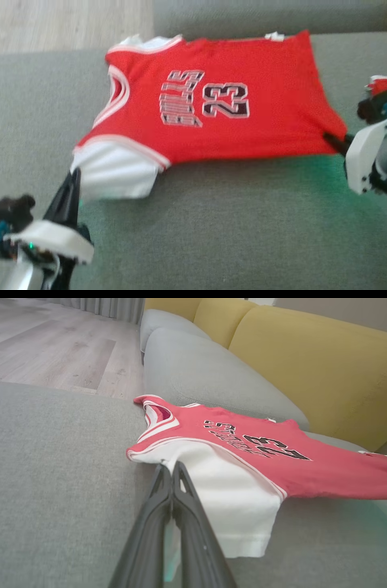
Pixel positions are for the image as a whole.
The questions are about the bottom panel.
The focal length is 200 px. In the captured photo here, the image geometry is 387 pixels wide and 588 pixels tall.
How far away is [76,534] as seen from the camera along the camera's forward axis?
147 millimetres

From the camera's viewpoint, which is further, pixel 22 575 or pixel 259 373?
pixel 259 373

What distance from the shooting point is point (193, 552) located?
0.061 metres

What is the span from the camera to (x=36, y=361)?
113.2 cm

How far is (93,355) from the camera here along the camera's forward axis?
1.498 meters

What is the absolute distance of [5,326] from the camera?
143.3 cm

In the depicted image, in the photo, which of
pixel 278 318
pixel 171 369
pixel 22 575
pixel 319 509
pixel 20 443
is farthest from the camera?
pixel 278 318

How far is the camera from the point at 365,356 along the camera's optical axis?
2.273 feet

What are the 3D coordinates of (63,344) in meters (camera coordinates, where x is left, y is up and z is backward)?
(1.052, 0.809, -1.497)

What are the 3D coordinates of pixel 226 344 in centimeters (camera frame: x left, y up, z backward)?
(-25.3, 77.7, -161.2)

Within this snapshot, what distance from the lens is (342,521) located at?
27.7cm

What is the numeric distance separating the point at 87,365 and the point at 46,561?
1.491 m

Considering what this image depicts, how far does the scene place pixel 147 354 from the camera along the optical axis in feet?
3.893

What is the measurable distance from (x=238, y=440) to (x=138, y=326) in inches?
129.48

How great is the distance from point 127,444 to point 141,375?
54.38 inches

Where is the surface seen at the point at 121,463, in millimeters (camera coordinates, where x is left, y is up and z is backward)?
(85, -24, -223)

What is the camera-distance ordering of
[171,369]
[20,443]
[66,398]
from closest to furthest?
1. [20,443]
2. [66,398]
3. [171,369]

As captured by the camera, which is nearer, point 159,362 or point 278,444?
point 278,444

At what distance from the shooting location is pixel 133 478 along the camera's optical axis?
0.211 metres

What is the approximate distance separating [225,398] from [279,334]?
27.77 inches

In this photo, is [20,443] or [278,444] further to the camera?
[278,444]

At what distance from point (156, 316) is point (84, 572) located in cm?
211.9

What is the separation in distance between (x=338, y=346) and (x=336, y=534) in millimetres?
796
